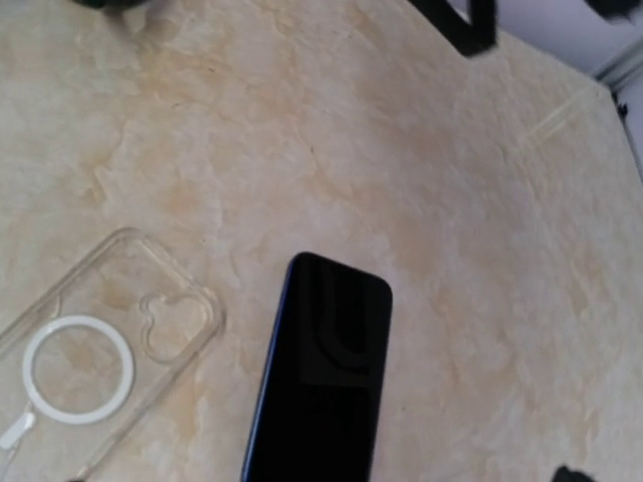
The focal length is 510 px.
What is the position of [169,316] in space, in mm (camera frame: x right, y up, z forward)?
(-80, -41, 270)

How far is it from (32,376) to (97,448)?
0.048m

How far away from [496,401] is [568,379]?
8.3cm

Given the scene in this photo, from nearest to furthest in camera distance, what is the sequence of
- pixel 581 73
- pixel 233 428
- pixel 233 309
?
pixel 233 428 < pixel 233 309 < pixel 581 73

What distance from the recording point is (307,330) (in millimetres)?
292

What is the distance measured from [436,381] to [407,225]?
113mm

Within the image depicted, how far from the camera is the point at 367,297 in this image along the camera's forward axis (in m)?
0.318

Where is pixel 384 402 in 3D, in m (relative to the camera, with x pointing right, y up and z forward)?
(0.041, -0.098, 0.302)

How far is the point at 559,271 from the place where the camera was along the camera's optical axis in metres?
0.423

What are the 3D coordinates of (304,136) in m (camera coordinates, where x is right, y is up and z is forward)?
(-0.008, 0.075, 0.362)

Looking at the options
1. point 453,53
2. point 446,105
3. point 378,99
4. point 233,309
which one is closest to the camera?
point 233,309

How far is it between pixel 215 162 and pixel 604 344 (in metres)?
0.360

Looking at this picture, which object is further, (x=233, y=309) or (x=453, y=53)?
(x=453, y=53)

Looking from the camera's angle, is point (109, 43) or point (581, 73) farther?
point (581, 73)

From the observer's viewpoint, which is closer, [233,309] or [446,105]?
[233,309]

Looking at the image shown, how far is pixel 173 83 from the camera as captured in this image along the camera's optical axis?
333 mm

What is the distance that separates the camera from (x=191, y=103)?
1.091 feet

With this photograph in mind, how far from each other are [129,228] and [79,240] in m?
0.029

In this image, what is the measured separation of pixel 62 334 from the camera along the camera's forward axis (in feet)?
0.792

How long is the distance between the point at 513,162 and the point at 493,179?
4.3 cm

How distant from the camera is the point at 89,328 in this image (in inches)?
9.79

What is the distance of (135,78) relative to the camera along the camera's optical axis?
322 millimetres

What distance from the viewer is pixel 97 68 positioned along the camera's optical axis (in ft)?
1.025
